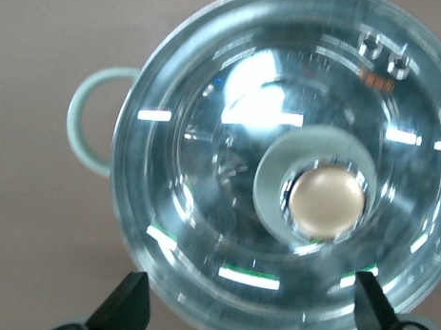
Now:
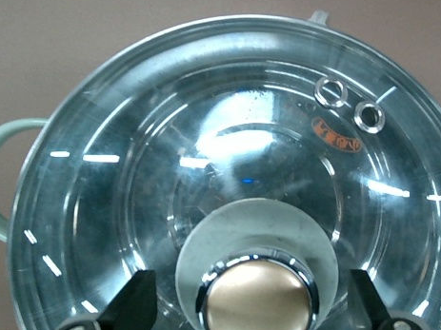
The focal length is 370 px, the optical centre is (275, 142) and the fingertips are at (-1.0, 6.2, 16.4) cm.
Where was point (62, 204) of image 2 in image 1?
[147, 144]
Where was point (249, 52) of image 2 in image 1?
[301, 11]
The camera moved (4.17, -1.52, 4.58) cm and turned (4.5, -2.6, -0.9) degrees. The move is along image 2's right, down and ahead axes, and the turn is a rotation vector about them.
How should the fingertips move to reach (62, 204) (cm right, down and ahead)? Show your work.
Match in image 1: (147, 144)
Lens distortion: small
Corrected for the turn = (147, 144) rotated by (-4.5, 2.6, 0.9) degrees = (165, 171)
Disparity in x = 165 - 62 = 103 px
Pixels from centre = 165 - 275 = -110 px
Depth = (focal length * move right - pixels from centre * move ahead) / disparity = (370 * 4.17 - (-110) * 4.58) / 103 = (1542.9 - (-503.8)) / 103 = 2046.7 / 103 = 19.9 cm
Right of the camera = (x - centre x) * depth / focal length = (62 - 275) * 19.9 / 370 = -11.5 cm
Down from the camera = (y - centre y) * depth / focal length = (204 - 142) * 19.9 / 370 = 3.3 cm
Offset = (right, down, depth) - fingertips = (-11.5, 3.3, 19.9) - (-1.0, 6.2, 16.4) = (-10.5, -2.9, 3.5) cm
Between the fingers? no
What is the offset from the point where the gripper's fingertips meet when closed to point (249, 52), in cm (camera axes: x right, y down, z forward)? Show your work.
Match in image 1: (301, 11)
Lens distortion: small
Corrected for the turn = (301, 11) rotated by (-4.5, 2.6, 0.9) degrees = (319, 43)
Disparity in x = 319 - 249 = 70 px
Pixels from centre = 319 - 275 = 44 px
Depth = (focal length * move right - pixels from centre * move ahead) / disparity = (370 * 4.17 - 44 * 4.58) / 70 = (1542.9 - 201.52) / 70 = 1341.38 / 70 = 19.2 cm
Right of the camera = (x - centre x) * depth / focal length = (249 - 275) * 19.2 / 370 = -1.3 cm
Down from the camera = (y - centre y) * depth / focal length = (52 - 142) * 19.2 / 370 = -4.7 cm
Offset = (right, down, depth) - fingertips = (-1.3, -4.7, 19.2) - (-1.0, 6.2, 16.4) = (-0.3, -10.9, 2.8) cm
Between the fingers? no
